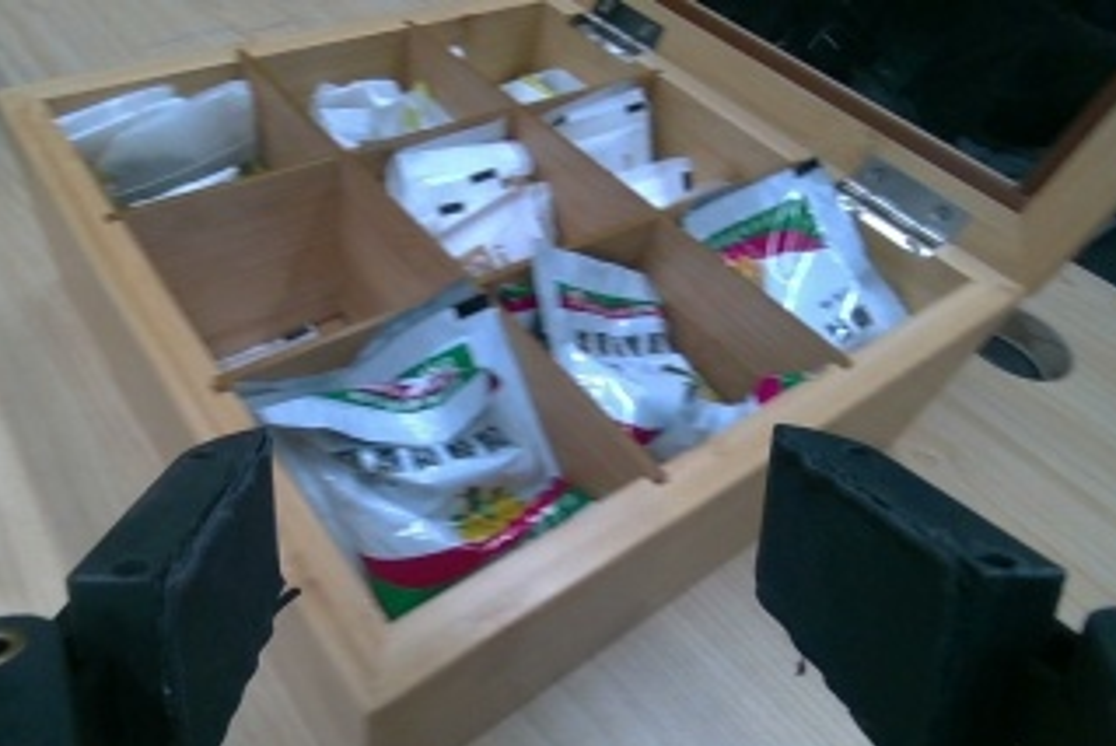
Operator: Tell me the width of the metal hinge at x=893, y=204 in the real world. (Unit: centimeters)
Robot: 2.0 cm.
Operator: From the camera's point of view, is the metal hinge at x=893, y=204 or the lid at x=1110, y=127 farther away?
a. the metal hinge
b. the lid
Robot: a. the metal hinge
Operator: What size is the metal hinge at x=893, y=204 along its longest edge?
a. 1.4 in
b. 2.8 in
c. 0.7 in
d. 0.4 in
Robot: a. 1.4 in
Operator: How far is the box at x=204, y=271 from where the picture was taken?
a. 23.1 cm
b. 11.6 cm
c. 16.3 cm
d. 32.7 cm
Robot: a. 23.1 cm
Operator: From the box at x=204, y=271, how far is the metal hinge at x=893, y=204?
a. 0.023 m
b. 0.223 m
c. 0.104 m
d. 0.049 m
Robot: b. 0.223 m
